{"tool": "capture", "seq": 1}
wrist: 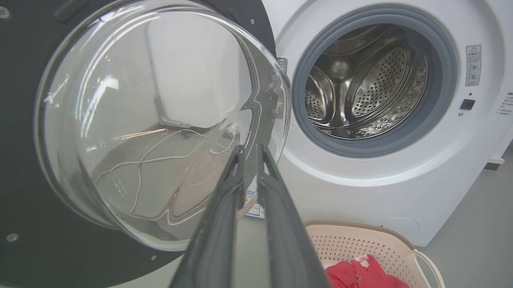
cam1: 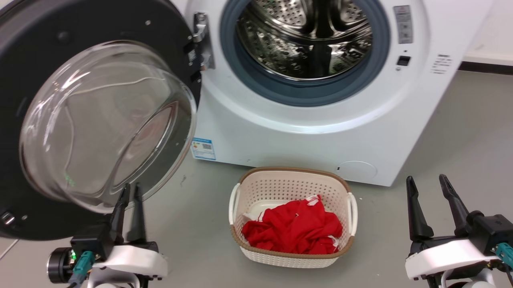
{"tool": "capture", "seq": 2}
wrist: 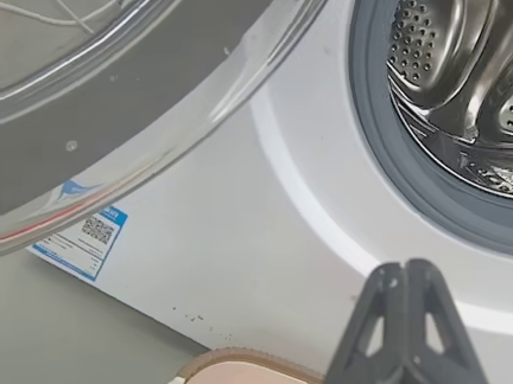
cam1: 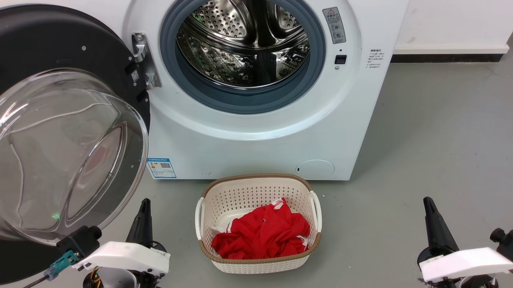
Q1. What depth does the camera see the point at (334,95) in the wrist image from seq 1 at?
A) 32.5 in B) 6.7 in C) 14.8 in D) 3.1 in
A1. A

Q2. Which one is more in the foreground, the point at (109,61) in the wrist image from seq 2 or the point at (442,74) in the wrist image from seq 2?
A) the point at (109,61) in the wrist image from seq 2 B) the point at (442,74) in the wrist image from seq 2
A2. A

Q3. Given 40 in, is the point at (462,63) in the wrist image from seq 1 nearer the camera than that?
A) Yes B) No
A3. A

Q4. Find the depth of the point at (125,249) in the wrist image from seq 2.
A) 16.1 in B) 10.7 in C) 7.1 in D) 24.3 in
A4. D

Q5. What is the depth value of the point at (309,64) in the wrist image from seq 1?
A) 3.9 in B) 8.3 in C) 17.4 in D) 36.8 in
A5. C

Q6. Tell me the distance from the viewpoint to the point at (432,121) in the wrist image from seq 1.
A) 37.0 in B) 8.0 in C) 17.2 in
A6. C

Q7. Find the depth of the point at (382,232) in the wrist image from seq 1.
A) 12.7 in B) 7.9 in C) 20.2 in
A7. C

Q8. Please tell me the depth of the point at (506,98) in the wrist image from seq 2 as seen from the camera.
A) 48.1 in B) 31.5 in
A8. B

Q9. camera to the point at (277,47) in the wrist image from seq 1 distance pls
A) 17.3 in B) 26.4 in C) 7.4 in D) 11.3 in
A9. A

